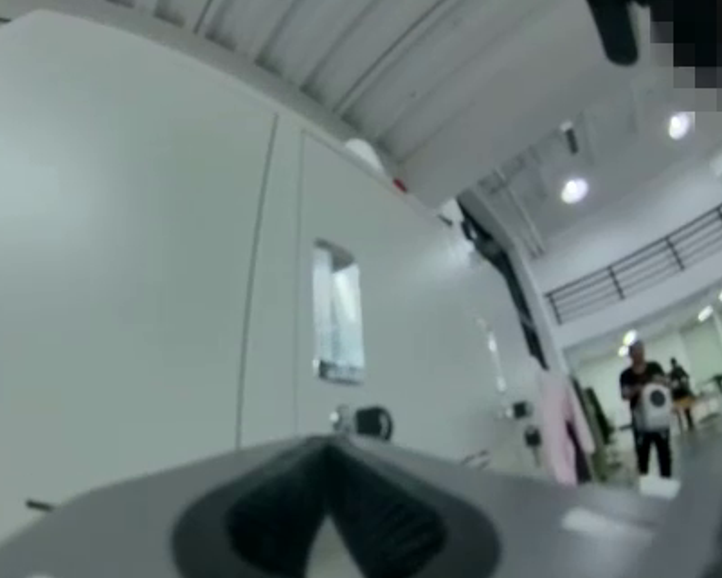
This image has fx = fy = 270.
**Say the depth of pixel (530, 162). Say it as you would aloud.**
Three hundred fifty-seven centimetres.

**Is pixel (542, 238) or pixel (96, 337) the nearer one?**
Pixel (96, 337).

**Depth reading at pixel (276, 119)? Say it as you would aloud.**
Twenty-four centimetres.

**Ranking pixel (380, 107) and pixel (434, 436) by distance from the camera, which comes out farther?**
Pixel (380, 107).

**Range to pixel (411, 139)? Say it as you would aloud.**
One hundred forty-three centimetres.

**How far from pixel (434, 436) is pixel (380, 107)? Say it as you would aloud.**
One hundred forty-eight centimetres.

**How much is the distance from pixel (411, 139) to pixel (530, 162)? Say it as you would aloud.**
Three hundred twenty-four centimetres.

